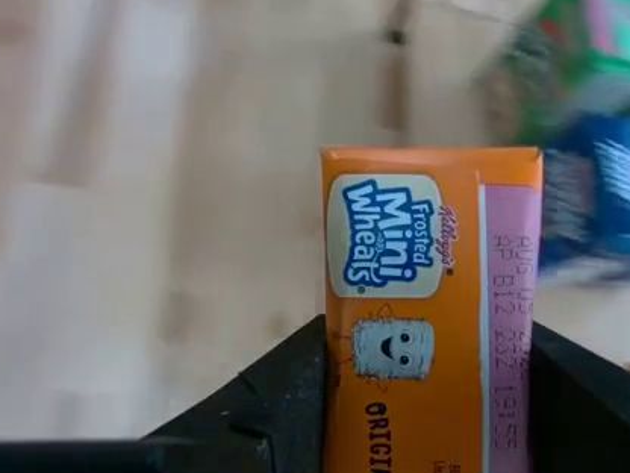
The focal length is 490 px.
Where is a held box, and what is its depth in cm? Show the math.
Position in the image: (430, 335)
Opposite edges: (328, 339), (528, 340)
Apparent size = √((528 - 328)² + (340 - 339)²) = 200 px
Actual size ≈ 3.6 cm
Distance = focal length × actual size / apparent size = 490 × 3.6 / 200 = 8.8 cm
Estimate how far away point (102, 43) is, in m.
0.341
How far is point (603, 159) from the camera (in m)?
0.235
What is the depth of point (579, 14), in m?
0.266
